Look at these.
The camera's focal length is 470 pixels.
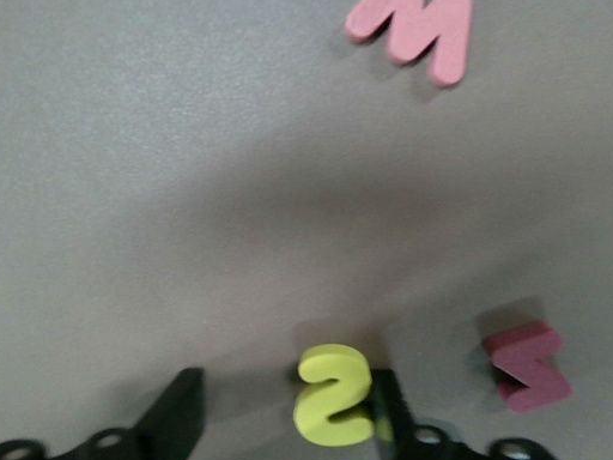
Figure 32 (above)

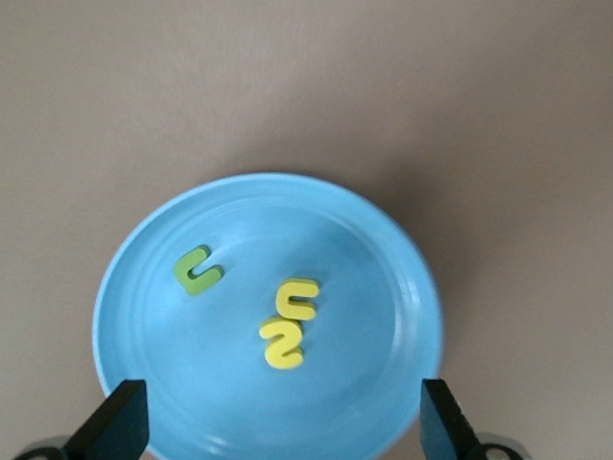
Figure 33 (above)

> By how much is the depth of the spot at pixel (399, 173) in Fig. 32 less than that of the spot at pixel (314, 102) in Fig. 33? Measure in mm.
122 mm
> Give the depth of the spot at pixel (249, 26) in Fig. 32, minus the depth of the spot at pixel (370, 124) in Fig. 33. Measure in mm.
-134 mm
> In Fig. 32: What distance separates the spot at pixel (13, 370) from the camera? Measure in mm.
151 mm
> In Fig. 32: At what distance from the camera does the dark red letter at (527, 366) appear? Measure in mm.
144 mm
